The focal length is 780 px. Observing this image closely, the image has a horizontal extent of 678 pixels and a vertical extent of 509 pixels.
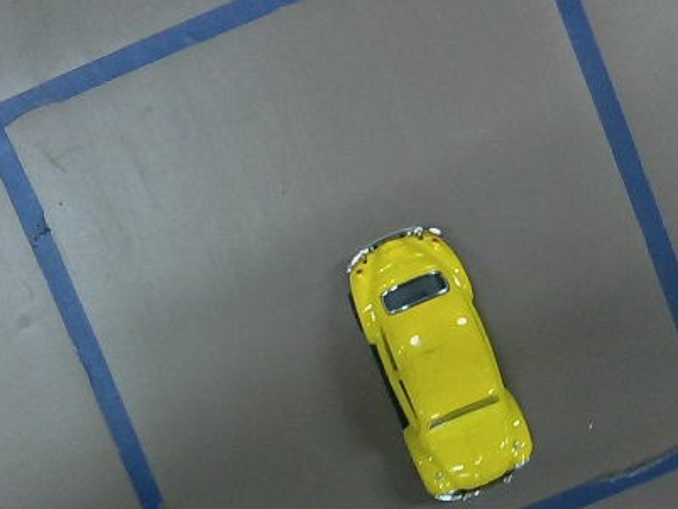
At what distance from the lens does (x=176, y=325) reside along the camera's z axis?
0.316 metres

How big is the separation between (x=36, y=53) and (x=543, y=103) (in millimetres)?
202

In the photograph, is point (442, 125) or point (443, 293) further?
point (442, 125)

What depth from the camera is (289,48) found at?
1.031 feet

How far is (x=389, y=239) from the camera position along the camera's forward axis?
316 millimetres

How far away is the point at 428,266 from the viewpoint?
0.299m

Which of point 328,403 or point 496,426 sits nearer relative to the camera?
point 496,426

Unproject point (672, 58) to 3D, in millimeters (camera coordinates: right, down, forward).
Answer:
(133, -78, 320)

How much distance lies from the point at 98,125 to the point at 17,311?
0.082 metres

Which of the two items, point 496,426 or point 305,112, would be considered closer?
point 496,426

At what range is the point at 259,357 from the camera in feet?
1.044

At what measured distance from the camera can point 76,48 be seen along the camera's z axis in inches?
12.24

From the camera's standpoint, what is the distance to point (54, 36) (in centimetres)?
31.0

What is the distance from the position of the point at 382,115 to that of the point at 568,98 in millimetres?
75

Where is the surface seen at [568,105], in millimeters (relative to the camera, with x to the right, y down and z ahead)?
(92, -59, 319)

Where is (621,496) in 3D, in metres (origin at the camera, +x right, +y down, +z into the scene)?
(0.119, 0.102, 0.327)

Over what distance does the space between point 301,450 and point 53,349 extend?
110 mm

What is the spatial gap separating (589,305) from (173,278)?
170 millimetres

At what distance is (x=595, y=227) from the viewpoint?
0.322 m

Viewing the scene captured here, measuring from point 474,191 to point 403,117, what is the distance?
41mm

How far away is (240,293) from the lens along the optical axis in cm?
31.7
